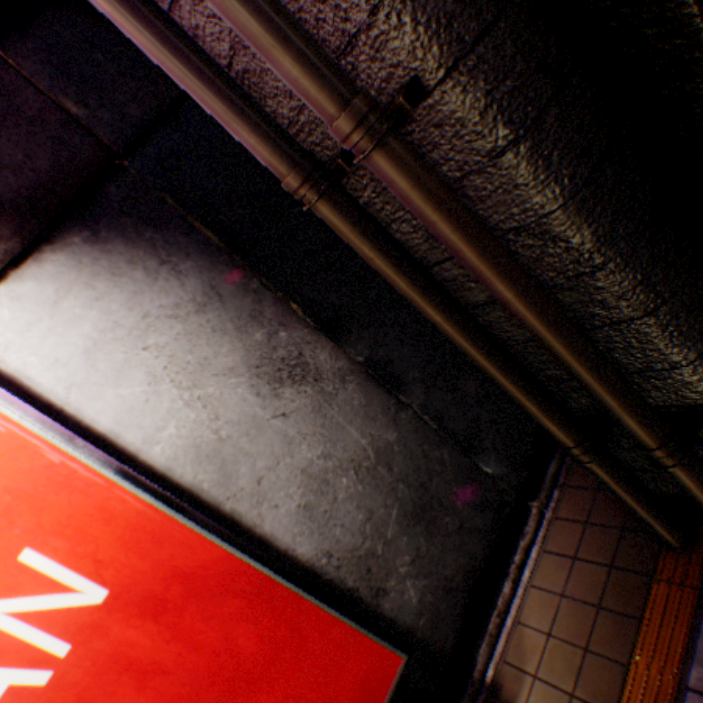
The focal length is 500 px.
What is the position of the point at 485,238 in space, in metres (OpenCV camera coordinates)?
(0.62, -0.53, 2.41)

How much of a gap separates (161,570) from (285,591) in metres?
0.76

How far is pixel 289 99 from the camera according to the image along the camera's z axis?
8.80ft

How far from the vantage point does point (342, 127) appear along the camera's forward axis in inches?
85.0

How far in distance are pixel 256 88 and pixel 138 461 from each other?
2.42m

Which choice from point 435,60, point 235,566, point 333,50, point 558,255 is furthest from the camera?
point 235,566

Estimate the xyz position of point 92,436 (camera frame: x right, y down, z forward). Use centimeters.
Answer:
(-169, 56, 318)

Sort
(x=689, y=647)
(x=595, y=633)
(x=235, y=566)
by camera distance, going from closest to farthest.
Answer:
(x=235, y=566) < (x=689, y=647) < (x=595, y=633)

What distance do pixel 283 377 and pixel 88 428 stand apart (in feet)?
4.70

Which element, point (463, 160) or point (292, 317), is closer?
point (463, 160)

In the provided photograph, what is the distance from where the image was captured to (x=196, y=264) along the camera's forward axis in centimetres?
371

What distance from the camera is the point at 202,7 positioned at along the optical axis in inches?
97.9

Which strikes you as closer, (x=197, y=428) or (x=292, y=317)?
(x=197, y=428)

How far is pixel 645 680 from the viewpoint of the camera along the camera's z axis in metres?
3.44

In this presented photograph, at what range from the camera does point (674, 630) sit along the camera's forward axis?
3.52 m

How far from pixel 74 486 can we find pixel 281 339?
1.89m

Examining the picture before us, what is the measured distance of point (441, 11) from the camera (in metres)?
2.09

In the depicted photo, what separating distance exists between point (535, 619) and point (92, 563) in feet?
12.0

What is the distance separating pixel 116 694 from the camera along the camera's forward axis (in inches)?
96.9

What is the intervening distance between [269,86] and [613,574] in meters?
4.35

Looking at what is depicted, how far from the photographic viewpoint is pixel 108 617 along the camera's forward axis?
8.20 ft

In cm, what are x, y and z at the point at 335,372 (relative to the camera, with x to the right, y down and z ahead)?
(-15, 18, 418)

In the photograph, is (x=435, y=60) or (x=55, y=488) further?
(x=55, y=488)
